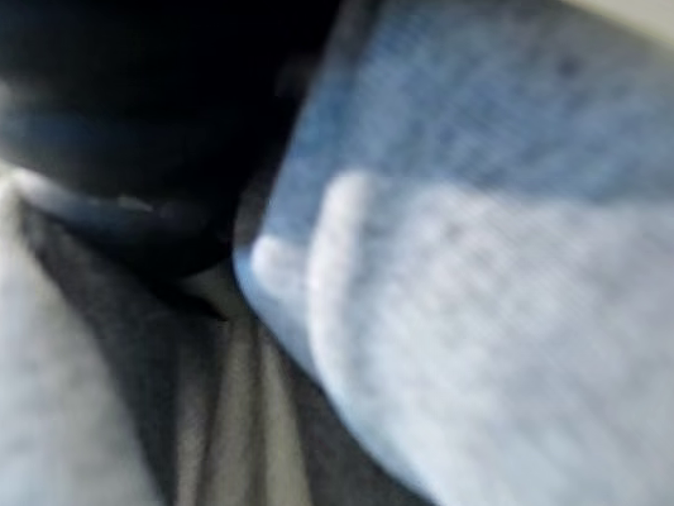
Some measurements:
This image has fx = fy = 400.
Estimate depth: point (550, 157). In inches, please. about 2.1 inches
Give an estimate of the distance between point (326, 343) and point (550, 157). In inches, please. about 1.6 inches
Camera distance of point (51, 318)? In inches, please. about 3.0 inches
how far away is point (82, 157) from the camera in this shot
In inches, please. about 2.6 inches
